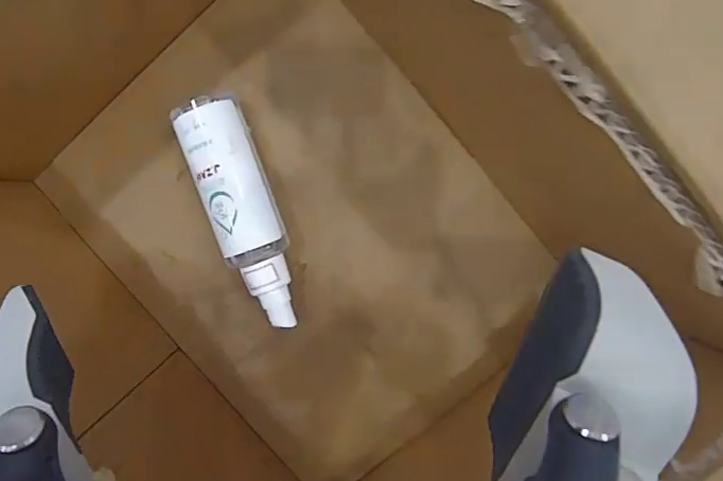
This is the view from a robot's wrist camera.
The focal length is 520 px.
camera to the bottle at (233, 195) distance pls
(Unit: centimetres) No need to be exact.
Approximately 27 cm.
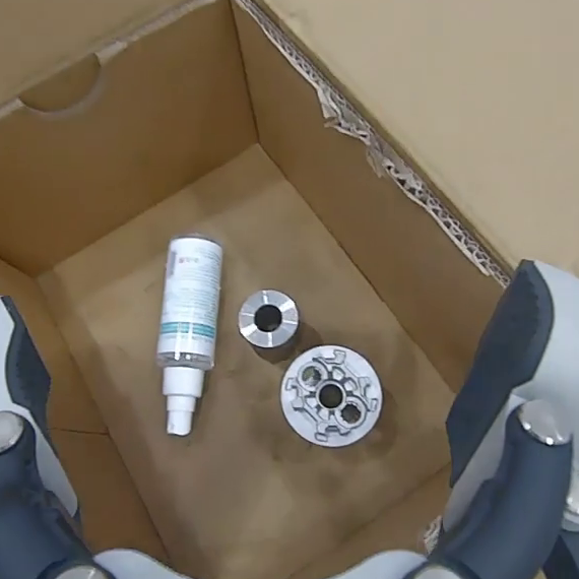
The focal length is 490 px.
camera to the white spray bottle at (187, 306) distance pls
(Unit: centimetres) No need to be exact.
Approximately 32 cm.
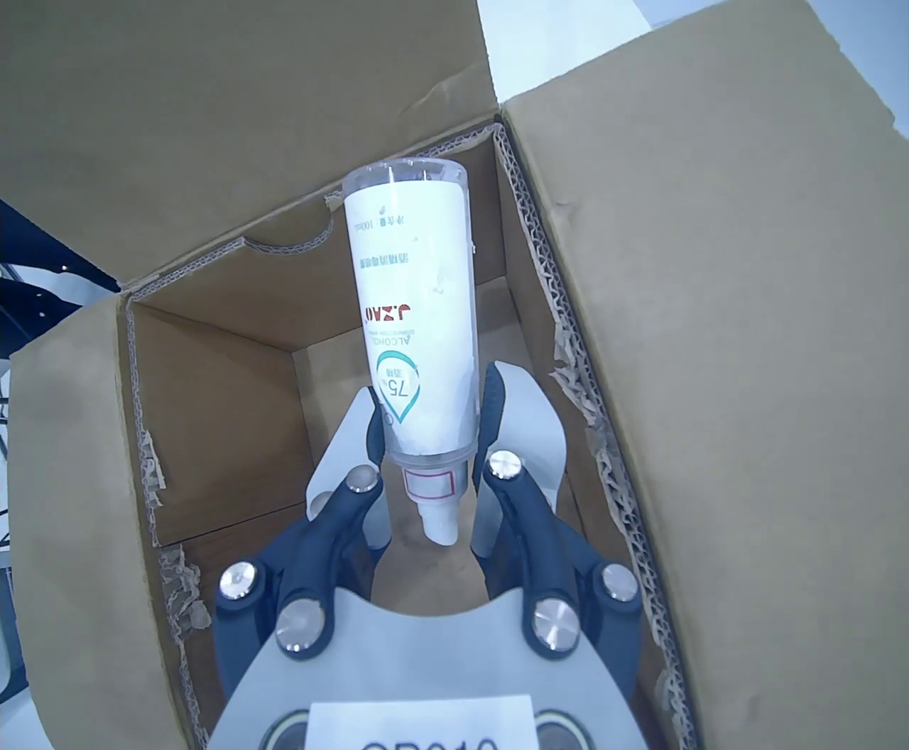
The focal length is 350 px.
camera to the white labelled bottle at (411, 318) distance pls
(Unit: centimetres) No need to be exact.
Approximately 9 cm.
